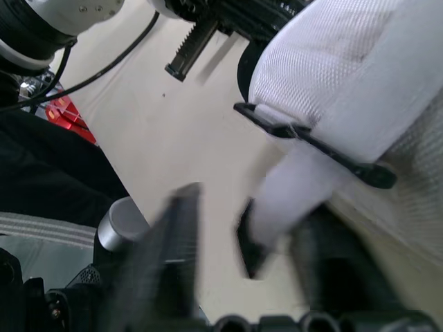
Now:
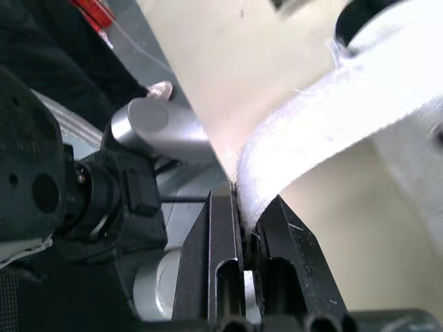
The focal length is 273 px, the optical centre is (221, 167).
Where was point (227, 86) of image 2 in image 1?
[165, 170]
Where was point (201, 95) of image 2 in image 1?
[144, 186]
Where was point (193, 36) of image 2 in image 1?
[129, 131]
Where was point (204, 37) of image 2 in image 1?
[138, 129]
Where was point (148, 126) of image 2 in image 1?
[131, 224]
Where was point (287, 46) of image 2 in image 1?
[209, 111]
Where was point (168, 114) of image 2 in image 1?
hidden
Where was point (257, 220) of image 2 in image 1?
moved
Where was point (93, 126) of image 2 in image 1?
hidden
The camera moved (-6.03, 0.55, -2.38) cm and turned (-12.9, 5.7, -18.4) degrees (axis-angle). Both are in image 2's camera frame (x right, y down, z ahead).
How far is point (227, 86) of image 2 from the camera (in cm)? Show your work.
Match in image 1: (165, 170)
Lens distortion: small
Corrected for the turn = (165, 170) rotated by (12.9, -5.7, 18.4) degrees = (146, 84)
Parallax in x = 146 - 227 = -81 px
Pixels from centre = 146 - 221 = -75 px
Depth = (focal length * move right - pixels from centre * move ahead) / parallax = (273 * (-6.03) - (-75) * (-2.38)) / (-81) = (-1646.19 - 178.5) / (-81) = -1824.69 / (-81) = 22.5 cm
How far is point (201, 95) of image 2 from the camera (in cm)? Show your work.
Match in image 1: (144, 186)
Lens distortion: small
Corrected for the turn = (144, 186) rotated by (12.9, -5.7, 18.4) degrees = (120, 93)
Parallax in x = 120 - 201 = -81 px
Pixels from centre = 120 - 221 = -101 px
Depth = (focal length * move right - pixels from centre * move ahead) / parallax = (273 * (-6.03) - (-101) * (-2.38)) / (-81) = (-1646.19 - 240.38) / (-81) = -1886.57 / (-81) = 23.3 cm
